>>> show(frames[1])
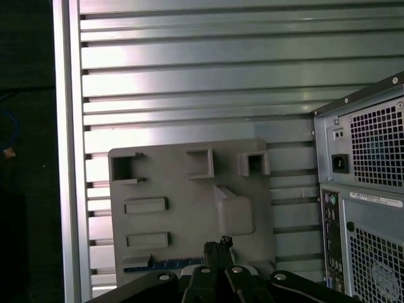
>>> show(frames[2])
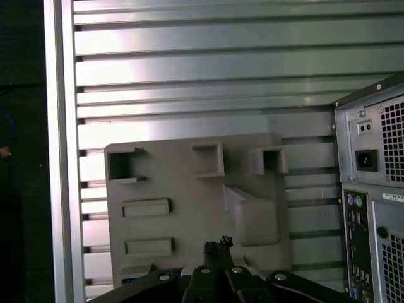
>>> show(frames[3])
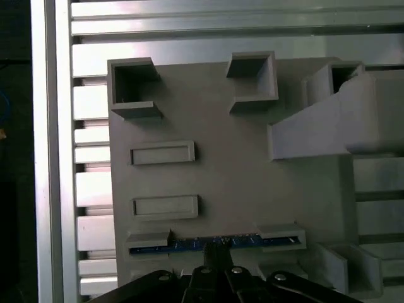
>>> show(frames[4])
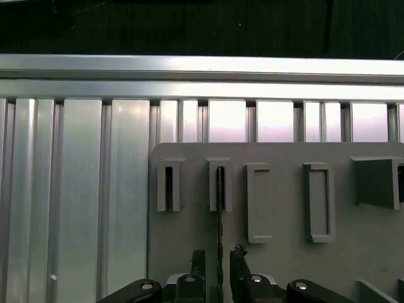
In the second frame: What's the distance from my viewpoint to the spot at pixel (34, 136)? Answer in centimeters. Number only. 113.5
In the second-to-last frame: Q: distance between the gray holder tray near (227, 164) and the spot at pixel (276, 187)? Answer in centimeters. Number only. 4.9
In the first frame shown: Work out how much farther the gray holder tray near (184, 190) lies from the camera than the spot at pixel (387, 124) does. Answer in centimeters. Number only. 10.8
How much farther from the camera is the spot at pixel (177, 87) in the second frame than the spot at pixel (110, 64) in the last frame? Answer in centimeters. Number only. 11.0
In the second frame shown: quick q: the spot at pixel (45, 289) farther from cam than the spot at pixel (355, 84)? Yes.
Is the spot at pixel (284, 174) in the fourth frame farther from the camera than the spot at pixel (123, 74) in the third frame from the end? No.
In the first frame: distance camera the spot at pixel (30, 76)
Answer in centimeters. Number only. 119.3
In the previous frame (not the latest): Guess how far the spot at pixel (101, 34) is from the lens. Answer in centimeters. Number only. 23.2
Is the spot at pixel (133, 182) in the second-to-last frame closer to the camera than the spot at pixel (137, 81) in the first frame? Yes.
